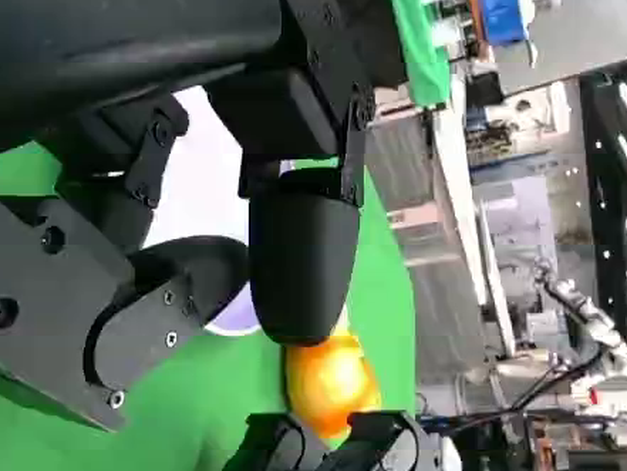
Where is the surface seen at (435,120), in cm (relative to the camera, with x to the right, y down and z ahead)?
(27.2, -25.9, 124.8)

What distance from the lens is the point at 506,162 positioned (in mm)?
6189

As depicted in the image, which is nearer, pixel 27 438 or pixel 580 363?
pixel 27 438

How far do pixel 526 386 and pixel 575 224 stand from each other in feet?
12.46

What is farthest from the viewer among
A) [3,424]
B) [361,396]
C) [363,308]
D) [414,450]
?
[363,308]

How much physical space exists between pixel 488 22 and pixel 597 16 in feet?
1.69

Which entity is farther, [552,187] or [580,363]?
[552,187]

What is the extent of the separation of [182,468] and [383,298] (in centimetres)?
43.7

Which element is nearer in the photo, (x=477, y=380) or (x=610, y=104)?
(x=477, y=380)

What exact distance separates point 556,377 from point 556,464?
693 millimetres

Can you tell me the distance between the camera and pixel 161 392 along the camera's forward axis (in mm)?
251

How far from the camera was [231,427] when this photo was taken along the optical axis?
0.996ft

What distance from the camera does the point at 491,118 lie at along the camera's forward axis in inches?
241.20

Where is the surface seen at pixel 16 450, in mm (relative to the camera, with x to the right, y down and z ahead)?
(-92, 67, 173)

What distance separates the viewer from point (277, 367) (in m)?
0.37

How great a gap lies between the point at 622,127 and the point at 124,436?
6.11m

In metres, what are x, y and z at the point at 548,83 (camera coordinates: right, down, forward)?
(0.570, -0.373, 1.360)

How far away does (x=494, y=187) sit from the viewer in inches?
245.39

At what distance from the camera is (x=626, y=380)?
229.8 cm

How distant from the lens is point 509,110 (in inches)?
237.92

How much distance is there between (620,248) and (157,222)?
19.980ft

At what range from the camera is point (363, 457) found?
0.715ft

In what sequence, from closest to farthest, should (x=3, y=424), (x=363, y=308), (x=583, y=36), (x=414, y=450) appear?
1. (x=3, y=424)
2. (x=414, y=450)
3. (x=363, y=308)
4. (x=583, y=36)
